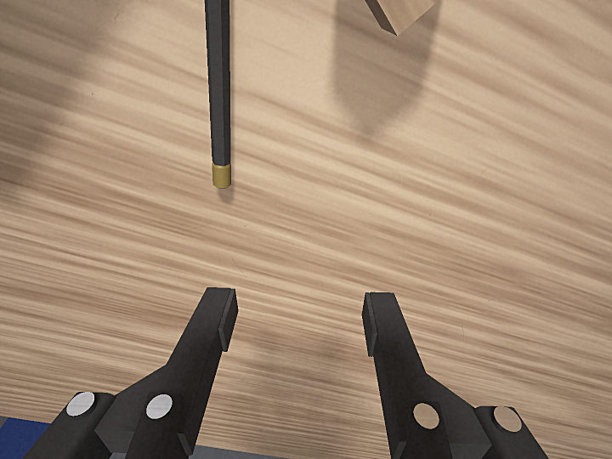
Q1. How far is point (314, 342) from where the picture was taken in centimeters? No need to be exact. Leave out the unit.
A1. 23

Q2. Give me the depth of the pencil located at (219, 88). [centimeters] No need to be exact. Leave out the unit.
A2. 11

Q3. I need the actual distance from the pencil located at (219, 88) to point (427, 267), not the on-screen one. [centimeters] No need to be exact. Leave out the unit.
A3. 14

